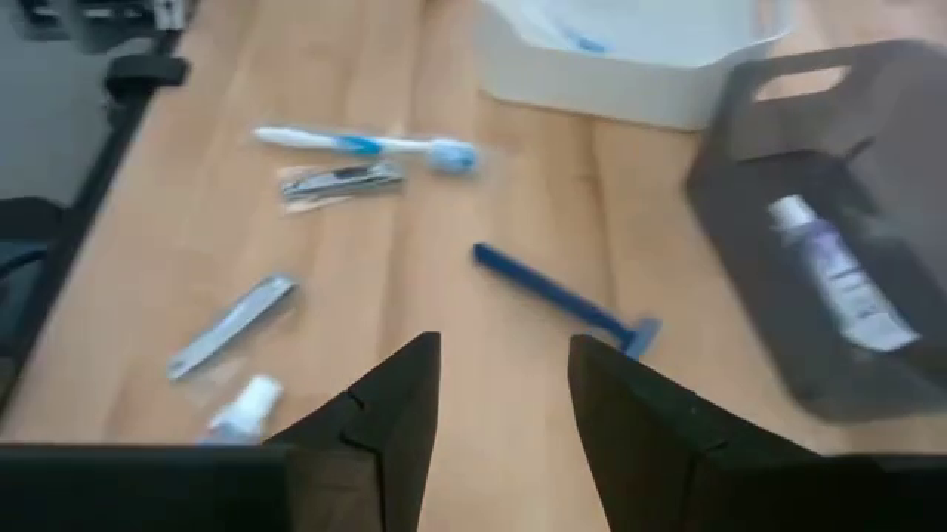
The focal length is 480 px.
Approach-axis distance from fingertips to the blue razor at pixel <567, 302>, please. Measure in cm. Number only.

15.1

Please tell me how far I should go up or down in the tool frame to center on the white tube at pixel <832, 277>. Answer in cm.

down by 4.4

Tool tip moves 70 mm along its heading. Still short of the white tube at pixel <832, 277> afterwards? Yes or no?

yes

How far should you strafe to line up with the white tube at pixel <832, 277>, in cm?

right by 19.6

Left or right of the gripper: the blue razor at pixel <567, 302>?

right

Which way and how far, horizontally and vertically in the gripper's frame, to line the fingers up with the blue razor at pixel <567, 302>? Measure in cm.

right by 4.4; down by 5.7

